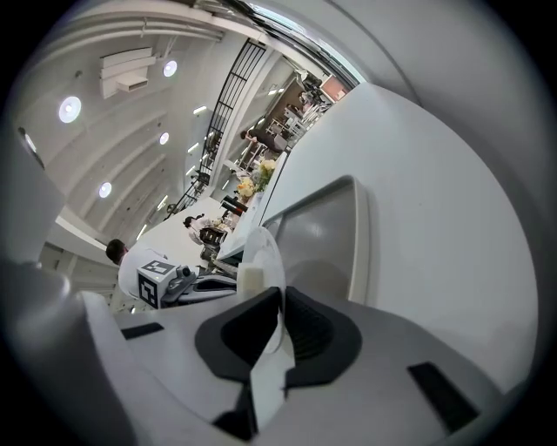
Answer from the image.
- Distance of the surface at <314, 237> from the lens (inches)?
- Approximately 8.4 inches.
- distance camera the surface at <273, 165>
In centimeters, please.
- Maybe 85.5 centimeters.
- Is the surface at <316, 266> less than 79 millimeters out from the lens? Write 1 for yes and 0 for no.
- 0
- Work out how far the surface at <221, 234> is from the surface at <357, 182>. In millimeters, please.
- Approximately 2179 millimeters.
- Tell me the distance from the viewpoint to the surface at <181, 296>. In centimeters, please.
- Around 16.8 centimeters.
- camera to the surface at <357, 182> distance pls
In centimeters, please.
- 16.1 centimeters from the camera.
